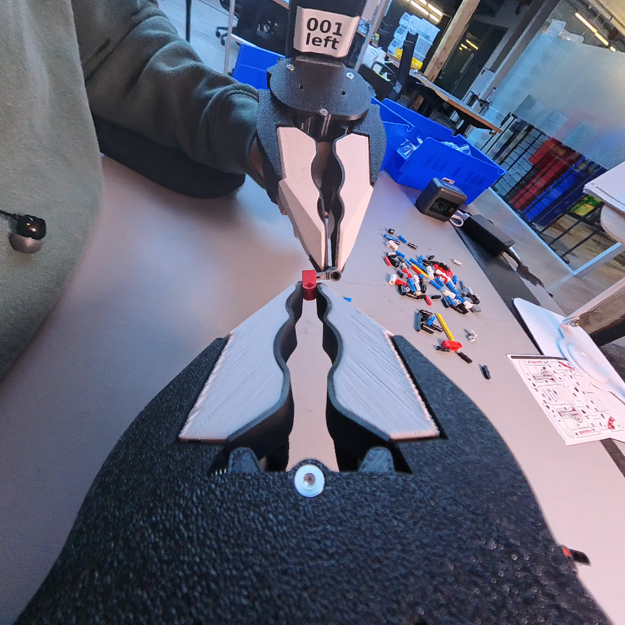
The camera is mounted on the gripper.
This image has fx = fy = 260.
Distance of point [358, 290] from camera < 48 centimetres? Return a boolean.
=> true
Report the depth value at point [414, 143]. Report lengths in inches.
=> The depth is 28.8 inches.
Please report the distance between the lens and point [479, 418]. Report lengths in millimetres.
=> Roughly 68 millimetres from the viewpoint.
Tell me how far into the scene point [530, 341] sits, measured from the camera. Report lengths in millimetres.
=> Depth: 383 millimetres.
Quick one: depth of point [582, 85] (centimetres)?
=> I'd say 358.1 centimetres.
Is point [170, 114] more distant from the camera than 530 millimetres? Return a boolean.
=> false
